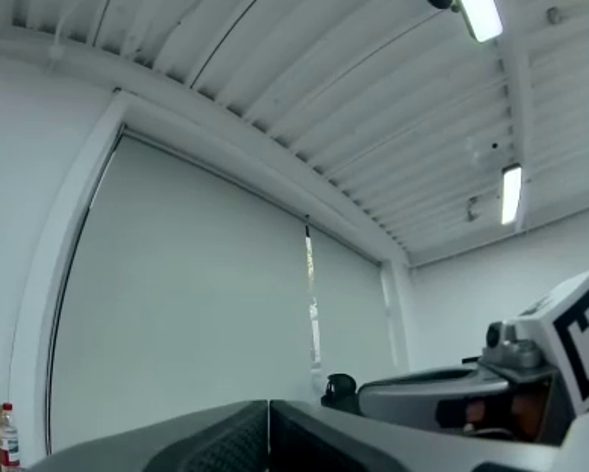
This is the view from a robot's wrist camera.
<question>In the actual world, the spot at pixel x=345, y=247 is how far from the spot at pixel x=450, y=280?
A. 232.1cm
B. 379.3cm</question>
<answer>A</answer>
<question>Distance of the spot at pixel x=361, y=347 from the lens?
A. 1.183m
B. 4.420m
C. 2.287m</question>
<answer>C</answer>
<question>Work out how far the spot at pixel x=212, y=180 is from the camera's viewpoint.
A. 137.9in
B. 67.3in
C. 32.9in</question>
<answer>B</answer>
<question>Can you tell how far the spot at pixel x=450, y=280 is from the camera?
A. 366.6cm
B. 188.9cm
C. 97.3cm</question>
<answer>A</answer>
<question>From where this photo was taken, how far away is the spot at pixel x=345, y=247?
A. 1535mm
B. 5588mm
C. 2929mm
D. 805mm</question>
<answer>C</answer>
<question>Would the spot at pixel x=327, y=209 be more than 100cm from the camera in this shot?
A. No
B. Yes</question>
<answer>B</answer>
